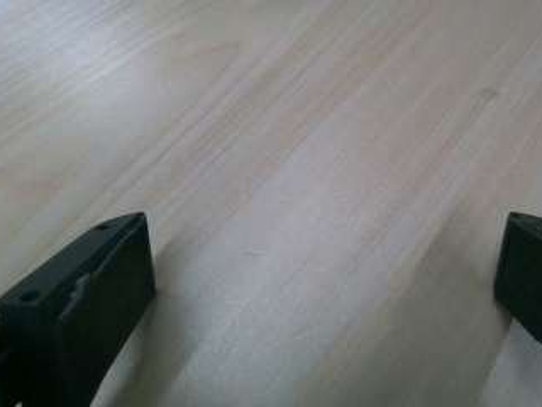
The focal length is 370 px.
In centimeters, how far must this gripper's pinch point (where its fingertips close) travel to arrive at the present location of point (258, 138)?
3.5

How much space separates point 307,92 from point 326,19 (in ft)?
0.13

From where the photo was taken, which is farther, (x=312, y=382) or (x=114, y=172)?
(x=114, y=172)

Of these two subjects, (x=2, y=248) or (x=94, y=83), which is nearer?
(x=2, y=248)

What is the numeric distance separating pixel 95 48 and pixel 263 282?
0.11 meters

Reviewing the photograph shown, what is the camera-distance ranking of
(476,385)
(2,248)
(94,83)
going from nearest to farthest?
1. (476,385)
2. (2,248)
3. (94,83)

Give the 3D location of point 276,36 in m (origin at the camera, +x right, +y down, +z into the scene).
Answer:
(0.002, -0.066, 0.144)

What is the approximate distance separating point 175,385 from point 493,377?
0.254ft

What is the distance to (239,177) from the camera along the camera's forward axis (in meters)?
0.12

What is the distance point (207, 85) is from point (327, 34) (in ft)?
0.17

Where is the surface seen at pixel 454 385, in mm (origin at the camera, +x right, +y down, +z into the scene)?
(45, 44, 87)

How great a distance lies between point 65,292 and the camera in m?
0.06

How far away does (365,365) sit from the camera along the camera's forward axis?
9.0 cm

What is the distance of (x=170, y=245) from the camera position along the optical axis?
10.6 cm

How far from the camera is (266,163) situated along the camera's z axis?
117mm

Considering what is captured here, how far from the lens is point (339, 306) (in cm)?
9.6

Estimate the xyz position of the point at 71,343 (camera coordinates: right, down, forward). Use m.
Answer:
(-0.033, 0.023, 0.062)

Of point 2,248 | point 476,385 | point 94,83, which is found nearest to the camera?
point 476,385

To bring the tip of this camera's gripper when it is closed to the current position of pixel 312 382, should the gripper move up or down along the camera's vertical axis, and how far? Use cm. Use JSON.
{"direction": "down", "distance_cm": 3.7}

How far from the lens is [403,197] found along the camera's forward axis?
11.0cm

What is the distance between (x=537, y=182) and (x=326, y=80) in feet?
0.25

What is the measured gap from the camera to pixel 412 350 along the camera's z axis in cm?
9.1

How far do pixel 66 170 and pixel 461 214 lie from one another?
123mm

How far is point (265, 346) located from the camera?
93 millimetres

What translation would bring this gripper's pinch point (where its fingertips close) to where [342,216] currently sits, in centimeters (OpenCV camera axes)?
(0.6, -0.3, -0.4)

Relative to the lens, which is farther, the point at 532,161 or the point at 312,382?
the point at 532,161

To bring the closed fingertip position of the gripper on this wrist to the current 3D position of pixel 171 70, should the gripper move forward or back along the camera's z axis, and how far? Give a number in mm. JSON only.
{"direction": "forward", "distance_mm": 25}
